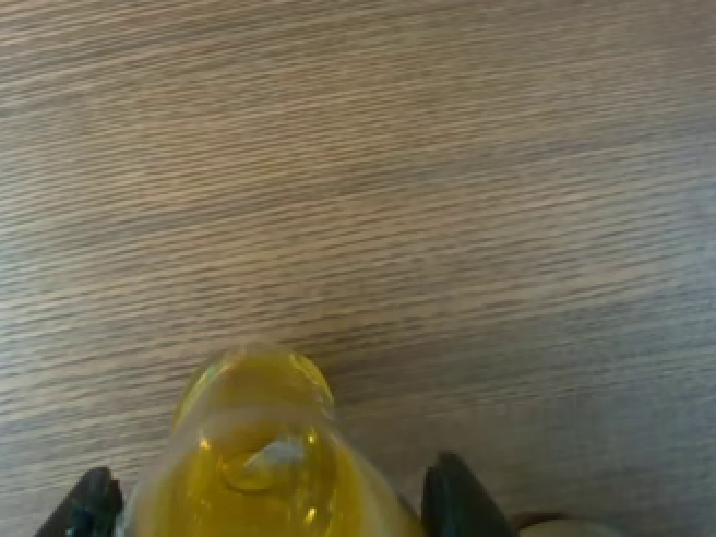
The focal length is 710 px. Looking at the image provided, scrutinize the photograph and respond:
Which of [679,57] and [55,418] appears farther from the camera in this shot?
[679,57]

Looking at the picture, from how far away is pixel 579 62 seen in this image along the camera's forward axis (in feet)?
0.816

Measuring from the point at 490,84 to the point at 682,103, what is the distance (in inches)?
2.62

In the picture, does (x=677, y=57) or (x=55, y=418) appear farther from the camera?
(x=677, y=57)

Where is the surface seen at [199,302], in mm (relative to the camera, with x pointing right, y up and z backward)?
(-53, -11, -232)

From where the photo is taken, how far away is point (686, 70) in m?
0.254

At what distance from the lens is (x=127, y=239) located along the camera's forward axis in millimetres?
230

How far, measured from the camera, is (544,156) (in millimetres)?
247

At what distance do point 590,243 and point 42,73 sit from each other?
0.194 m

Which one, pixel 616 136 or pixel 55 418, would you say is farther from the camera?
pixel 616 136

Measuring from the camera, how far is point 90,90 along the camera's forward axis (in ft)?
0.748

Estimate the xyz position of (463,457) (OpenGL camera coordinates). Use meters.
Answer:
(0.035, -0.063, -0.244)

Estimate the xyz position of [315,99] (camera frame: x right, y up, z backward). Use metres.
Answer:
(-0.015, 0.057, -0.237)

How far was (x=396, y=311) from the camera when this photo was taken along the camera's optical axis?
0.241 m

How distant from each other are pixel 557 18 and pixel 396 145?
0.071 m

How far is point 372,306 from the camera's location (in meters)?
0.240

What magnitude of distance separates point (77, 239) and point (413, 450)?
13.3cm

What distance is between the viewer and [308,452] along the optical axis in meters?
0.089

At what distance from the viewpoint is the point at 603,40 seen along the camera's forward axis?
250 millimetres

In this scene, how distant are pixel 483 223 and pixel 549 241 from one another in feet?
0.076

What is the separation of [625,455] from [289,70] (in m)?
0.172
